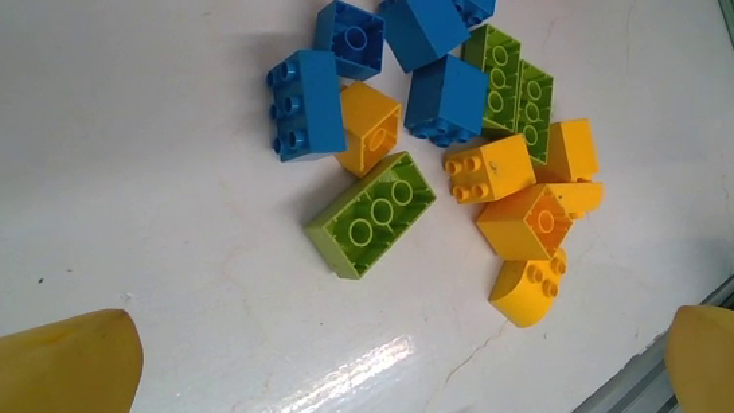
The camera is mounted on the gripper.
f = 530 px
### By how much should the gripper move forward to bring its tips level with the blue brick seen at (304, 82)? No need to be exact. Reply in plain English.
To be level with the blue brick seen at (304, 82), the gripper must still advance 156 mm.

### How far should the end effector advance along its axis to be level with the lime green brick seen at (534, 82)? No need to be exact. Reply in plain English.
To be level with the lime green brick seen at (534, 82), the gripper must still advance 262 mm.

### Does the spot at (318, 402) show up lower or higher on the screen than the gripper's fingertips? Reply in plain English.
In the image, the spot at (318, 402) appears lower than the gripper's fingertips.

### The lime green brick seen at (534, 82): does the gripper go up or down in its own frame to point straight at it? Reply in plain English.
For pointing at the lime green brick seen at (534, 82), the required vertical shift in gripper coordinates is down.

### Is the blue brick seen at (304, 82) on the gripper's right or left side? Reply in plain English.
To reach the blue brick seen at (304, 82), the hand has to go left.

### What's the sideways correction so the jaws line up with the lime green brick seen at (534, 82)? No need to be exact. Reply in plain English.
Centering the tool tip on the lime green brick seen at (534, 82) calls for a sideways translation of 89 mm to the right.

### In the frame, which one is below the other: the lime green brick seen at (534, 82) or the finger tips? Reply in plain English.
In the frame, the finger tips are below the lime green brick seen at (534, 82).

